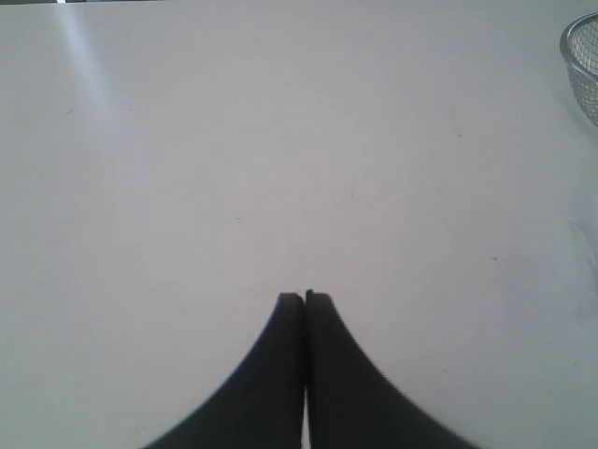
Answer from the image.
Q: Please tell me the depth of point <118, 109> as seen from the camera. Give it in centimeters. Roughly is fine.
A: I'd say 44 cm.
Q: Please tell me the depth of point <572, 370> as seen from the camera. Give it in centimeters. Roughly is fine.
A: I'd say 24 cm.
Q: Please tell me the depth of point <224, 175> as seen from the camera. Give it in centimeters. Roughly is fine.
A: I'd say 36 cm.
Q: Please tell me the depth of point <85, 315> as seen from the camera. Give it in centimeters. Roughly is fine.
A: I'd say 28 cm.
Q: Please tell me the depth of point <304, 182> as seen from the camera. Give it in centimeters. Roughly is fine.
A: I'd say 35 cm.
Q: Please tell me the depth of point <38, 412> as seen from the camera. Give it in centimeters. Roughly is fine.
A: I'd say 23 cm.
